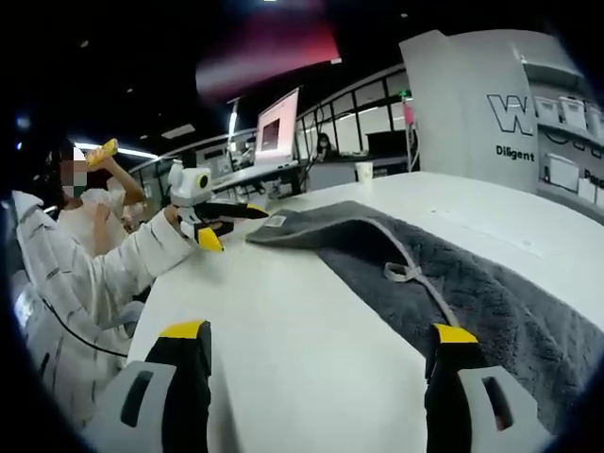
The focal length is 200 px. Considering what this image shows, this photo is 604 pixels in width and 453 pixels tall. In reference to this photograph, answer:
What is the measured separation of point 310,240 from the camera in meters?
0.310

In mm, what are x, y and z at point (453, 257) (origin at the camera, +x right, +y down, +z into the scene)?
(145, 23, 169)

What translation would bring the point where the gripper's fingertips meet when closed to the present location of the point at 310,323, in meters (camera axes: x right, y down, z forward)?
(-0.015, 0.032, 0.057)

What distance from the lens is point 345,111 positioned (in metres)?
4.243

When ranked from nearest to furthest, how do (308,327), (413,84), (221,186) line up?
(308,327), (221,186), (413,84)

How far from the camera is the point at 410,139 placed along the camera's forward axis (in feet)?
7.398

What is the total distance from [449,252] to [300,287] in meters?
0.178

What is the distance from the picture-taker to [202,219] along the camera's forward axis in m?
0.332

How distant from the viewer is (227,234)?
1.538 feet

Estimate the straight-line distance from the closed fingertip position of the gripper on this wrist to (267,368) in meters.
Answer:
0.077

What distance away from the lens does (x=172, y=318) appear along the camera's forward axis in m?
0.200

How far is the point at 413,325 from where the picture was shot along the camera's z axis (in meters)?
0.148

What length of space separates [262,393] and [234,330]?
0.273 ft

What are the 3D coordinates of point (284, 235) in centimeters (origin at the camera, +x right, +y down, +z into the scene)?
(-5.2, 0.0, 35.6)

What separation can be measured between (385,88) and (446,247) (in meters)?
4.234

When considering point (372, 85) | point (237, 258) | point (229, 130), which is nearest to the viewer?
point (237, 258)

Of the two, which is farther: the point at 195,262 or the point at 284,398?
the point at 195,262

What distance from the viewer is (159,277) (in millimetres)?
307

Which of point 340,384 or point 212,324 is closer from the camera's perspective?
point 340,384

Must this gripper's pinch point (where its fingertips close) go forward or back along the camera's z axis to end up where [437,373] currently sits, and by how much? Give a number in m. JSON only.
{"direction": "back", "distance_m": 0.069}

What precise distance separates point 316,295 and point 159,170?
6.396m

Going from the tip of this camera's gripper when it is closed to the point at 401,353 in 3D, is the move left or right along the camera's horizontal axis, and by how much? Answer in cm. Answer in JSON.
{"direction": "right", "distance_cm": 6.1}

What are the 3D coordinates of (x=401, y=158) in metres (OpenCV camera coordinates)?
(1.239, -1.087, 2.472)

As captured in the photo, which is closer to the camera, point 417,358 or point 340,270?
point 417,358

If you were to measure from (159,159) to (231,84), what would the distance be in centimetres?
581.8

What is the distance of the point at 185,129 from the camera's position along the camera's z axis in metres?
4.049

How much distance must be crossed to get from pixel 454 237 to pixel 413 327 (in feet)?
0.721
